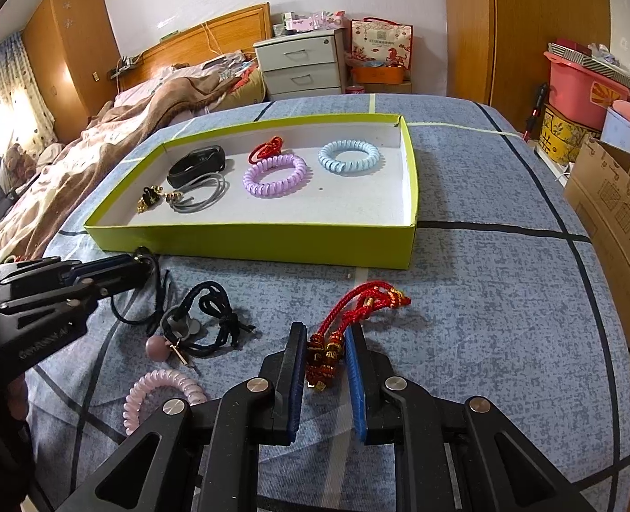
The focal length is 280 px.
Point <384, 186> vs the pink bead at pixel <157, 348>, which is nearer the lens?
The pink bead at pixel <157, 348>, by the look of it.
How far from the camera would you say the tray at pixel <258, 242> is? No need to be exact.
15 cm.
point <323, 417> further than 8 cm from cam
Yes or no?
Yes.
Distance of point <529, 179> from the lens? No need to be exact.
Roughly 18 cm.
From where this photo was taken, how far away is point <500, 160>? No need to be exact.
The depth is 20 cm.
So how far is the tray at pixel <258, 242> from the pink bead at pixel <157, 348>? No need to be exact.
It comes to 8 cm.
